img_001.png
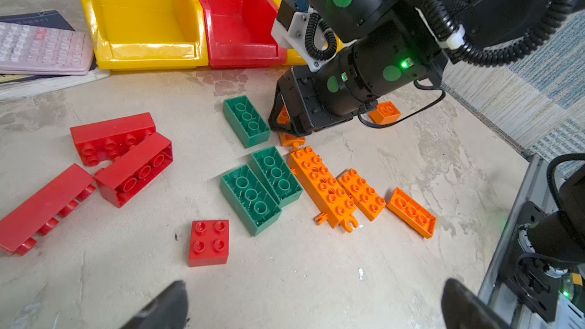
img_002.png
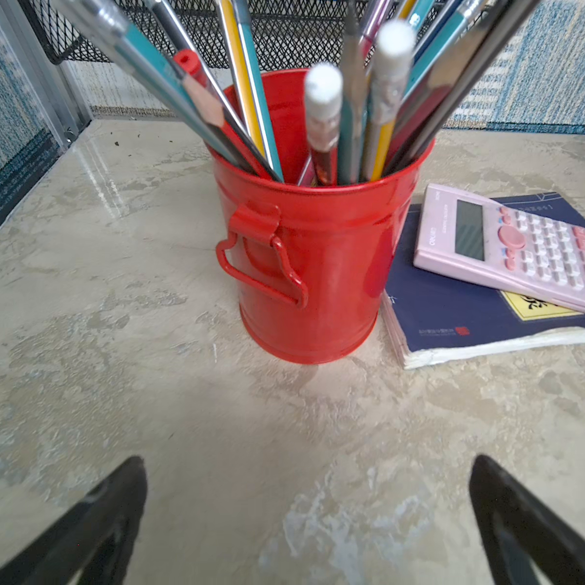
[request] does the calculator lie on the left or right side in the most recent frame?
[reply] Right
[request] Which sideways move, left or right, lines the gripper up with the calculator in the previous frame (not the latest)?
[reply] Left
